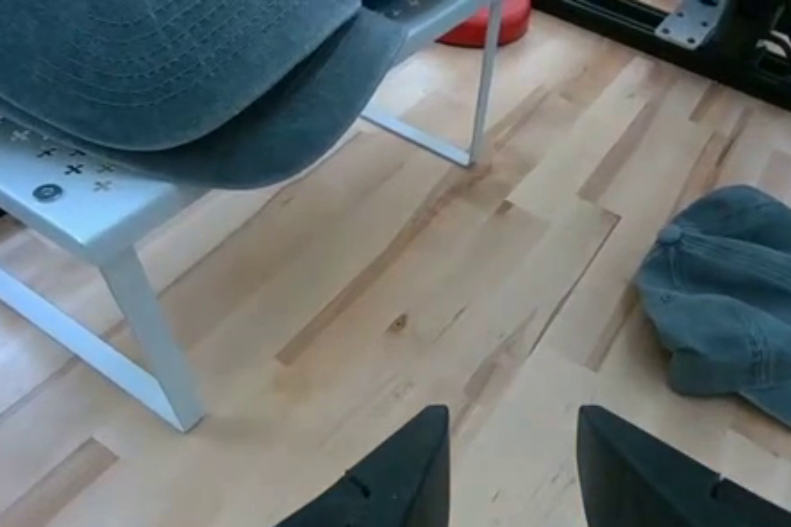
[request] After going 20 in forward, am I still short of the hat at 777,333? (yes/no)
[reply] no
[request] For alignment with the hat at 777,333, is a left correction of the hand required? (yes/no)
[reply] no
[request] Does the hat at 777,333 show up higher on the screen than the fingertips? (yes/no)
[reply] Yes.
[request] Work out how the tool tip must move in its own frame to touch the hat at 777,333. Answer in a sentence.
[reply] The gripper should go 7.9 in to the right, 3.2 in down and 10.5 in forward.
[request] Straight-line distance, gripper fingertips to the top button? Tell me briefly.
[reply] The gap is 14.8 in.
